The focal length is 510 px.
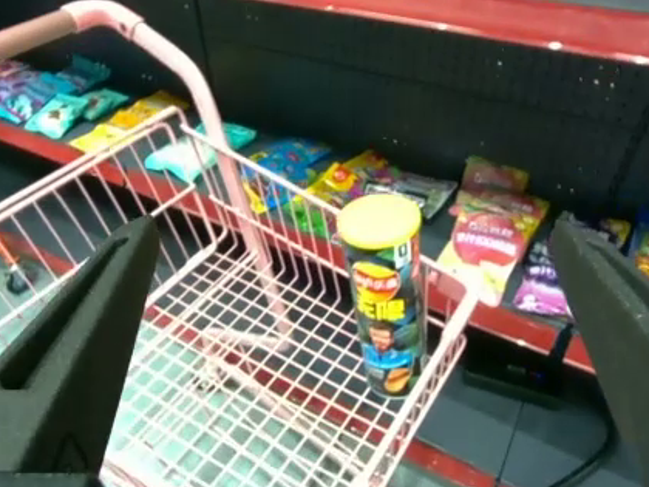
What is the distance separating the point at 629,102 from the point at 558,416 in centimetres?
59.6

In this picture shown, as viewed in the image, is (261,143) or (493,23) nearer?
(493,23)

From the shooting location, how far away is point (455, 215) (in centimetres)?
86.5

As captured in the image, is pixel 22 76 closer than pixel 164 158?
No

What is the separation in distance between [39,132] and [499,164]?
982 mm

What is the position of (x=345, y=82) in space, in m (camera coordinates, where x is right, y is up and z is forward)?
(0.040, 0.304, 0.963)

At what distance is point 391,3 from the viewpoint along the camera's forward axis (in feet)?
1.809

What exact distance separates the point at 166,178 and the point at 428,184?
0.498m

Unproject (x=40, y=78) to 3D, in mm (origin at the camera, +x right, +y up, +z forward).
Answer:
(-717, 418, 1271)

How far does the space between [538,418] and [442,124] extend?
0.600m

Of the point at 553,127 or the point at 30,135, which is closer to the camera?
the point at 553,127

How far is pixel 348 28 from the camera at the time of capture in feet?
2.934

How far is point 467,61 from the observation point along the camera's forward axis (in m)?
0.832

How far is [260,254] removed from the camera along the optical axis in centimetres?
71.5

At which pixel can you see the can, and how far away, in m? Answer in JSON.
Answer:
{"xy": [383, 306], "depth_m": 0.431}

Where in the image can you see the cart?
[59, 243]

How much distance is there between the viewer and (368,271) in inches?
16.18

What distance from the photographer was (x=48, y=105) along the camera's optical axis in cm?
115.3

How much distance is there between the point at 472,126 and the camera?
0.893 meters
